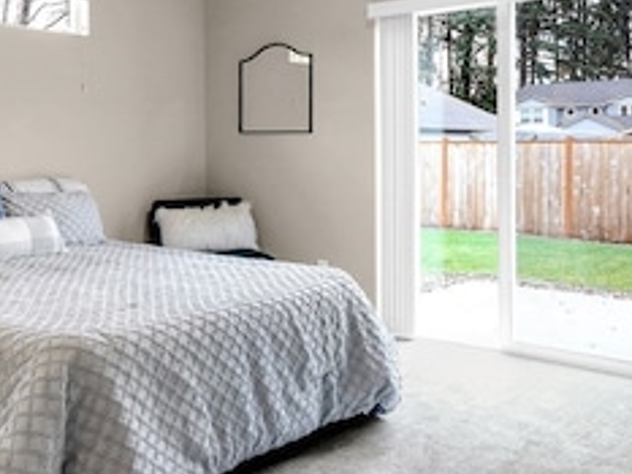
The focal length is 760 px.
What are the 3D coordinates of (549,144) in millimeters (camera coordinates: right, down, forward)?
(1228, -524, 4390)

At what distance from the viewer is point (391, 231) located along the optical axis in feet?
16.3

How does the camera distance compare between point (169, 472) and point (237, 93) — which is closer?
point (169, 472)

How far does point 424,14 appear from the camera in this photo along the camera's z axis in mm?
4692

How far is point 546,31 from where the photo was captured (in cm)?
427

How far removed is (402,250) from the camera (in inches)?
195

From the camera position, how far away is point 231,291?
3.01m

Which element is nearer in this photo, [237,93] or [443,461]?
[443,461]

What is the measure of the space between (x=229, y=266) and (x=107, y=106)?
1864 mm

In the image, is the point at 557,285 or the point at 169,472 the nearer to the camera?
the point at 169,472

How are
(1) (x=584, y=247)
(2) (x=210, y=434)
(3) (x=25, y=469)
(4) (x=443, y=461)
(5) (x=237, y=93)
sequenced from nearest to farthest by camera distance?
(3) (x=25, y=469) < (2) (x=210, y=434) < (4) (x=443, y=461) < (1) (x=584, y=247) < (5) (x=237, y=93)

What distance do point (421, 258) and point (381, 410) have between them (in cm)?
165

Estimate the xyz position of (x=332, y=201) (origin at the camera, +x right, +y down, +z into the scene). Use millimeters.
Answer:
(76, -248, 5077)

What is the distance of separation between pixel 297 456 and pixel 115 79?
287 centimetres

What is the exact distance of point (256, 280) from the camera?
3.22 meters

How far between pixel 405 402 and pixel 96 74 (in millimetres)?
2728

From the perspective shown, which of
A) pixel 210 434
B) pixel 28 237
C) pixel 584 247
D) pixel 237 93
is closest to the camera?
pixel 210 434

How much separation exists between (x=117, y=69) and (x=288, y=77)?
3.79ft

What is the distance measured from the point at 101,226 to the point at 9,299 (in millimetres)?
1797

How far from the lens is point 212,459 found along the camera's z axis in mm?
2569

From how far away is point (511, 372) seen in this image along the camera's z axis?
13.9ft

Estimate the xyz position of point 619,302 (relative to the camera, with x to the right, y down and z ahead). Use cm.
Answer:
(151, 30, 431)

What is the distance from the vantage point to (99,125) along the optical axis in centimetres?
477
